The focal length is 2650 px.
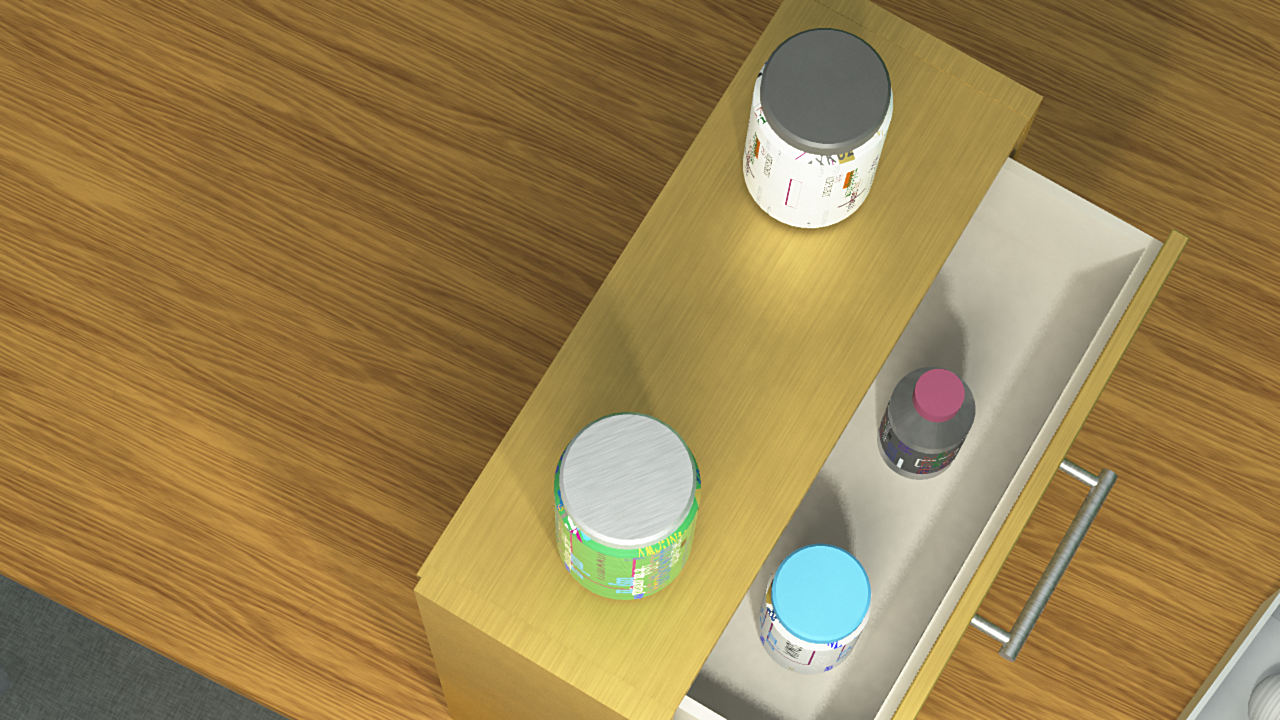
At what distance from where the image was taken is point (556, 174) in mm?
2076

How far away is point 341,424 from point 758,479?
55.5cm

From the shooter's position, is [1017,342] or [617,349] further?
[1017,342]

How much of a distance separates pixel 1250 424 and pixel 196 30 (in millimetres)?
881

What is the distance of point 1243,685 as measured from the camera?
1966 millimetres

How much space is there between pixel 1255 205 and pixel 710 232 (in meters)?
0.66

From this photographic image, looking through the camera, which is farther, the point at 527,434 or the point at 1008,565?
the point at 1008,565

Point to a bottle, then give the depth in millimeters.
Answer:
(925,423), 1607 millimeters

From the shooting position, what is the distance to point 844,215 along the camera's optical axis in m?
1.58

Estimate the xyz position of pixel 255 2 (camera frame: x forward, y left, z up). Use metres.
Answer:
(2.114, 0.307, 0.285)

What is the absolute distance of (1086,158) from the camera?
2.09 meters

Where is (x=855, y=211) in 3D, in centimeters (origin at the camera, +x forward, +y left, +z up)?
(159.4, -13.0, 8.9)

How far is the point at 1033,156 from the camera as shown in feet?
6.85

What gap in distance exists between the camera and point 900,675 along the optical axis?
155.5cm

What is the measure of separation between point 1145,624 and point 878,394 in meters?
0.40

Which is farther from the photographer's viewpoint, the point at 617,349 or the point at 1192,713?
the point at 1192,713

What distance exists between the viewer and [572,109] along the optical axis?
209.3 cm

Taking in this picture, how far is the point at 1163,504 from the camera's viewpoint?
2.01m
